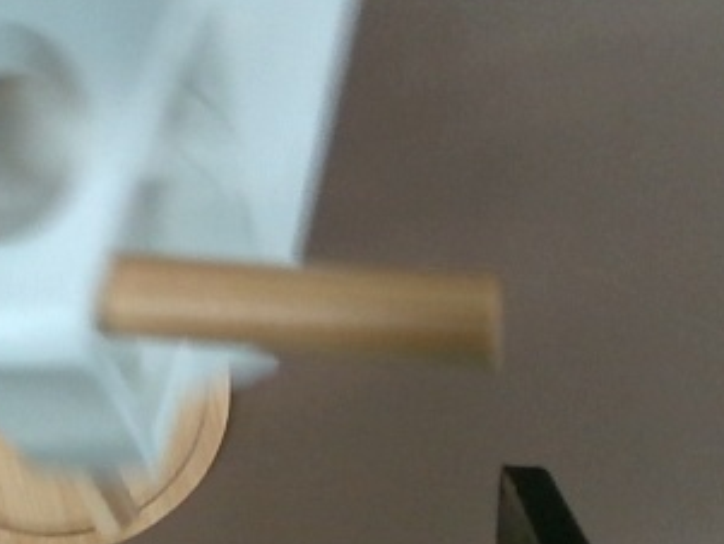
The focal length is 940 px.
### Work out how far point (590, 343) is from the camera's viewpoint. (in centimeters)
43.5 centimeters.

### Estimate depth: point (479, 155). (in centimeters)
39.9 centimeters.

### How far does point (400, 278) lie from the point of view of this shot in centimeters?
10.1 centimeters.

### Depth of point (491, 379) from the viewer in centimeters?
42.7 centimeters.

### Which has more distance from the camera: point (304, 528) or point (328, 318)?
Point (304, 528).

